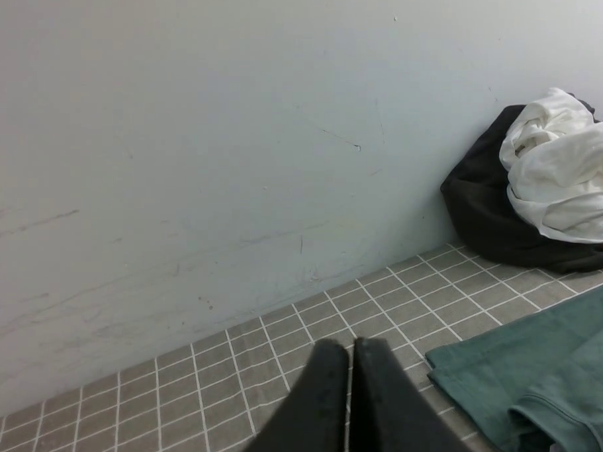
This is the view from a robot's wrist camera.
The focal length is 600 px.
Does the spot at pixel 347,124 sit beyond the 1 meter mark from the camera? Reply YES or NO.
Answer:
NO
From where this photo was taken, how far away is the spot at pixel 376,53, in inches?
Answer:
29
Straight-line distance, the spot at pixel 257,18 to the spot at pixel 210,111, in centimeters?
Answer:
12
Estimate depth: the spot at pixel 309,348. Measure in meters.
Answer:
0.71
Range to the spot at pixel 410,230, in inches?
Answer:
33
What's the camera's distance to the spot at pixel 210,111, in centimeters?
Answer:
72
